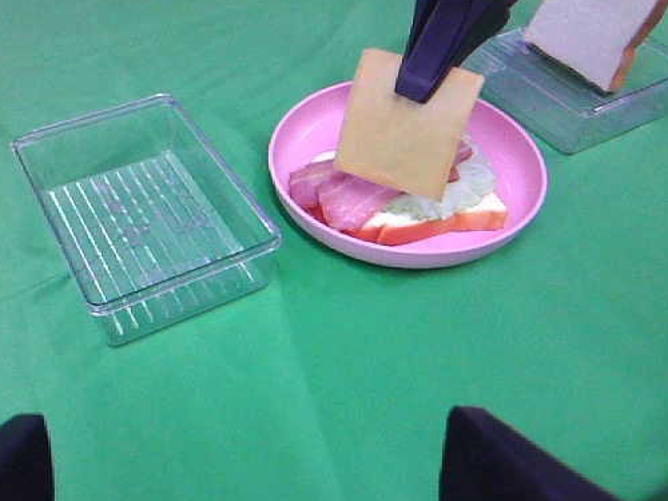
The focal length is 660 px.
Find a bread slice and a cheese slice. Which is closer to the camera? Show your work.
Bread slice: pixel (592, 32), depth ≈ 61.0 cm
Cheese slice: pixel (397, 139), depth ≈ 45.2 cm
Comparison: 45.2 < 61.0
Answer: cheese slice
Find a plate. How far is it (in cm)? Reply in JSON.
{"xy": [307, 131], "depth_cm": 56.1}
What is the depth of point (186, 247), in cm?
49.3
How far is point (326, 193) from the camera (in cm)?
49.4
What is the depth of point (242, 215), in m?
0.473
